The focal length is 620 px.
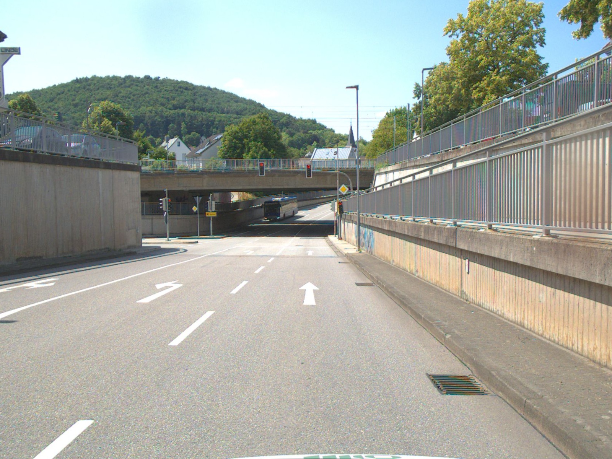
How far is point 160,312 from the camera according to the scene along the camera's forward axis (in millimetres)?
10651

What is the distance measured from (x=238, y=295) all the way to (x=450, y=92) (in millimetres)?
21657

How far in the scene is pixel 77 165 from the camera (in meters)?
25.8

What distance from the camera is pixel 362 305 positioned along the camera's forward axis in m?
12.0

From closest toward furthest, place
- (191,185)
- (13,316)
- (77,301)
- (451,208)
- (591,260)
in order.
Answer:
(591,260) → (13,316) → (77,301) → (451,208) → (191,185)

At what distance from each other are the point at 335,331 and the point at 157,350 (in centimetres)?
258

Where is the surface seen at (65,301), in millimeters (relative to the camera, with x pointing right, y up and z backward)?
(-4697, -1330, -12162)

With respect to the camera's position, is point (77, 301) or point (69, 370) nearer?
point (69, 370)

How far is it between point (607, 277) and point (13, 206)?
19.4m

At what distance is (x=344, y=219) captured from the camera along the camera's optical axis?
1965 inches

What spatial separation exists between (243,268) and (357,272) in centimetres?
394

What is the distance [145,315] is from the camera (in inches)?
411

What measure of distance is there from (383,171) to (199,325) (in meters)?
44.4

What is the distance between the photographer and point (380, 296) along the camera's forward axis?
523 inches

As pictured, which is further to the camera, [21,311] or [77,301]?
[77,301]

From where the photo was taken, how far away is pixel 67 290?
45.7 ft

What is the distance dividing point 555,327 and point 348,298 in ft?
20.5

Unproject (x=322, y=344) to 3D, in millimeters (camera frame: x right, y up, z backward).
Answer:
(212, -1414, -7992)

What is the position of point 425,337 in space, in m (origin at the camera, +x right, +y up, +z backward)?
(1.64, -1.41, -8.40)

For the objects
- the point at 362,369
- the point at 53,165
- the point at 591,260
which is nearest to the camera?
the point at 591,260

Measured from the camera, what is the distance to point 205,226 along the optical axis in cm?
7252

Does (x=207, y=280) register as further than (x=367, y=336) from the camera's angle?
Yes

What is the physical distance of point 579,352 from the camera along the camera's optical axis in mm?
6510
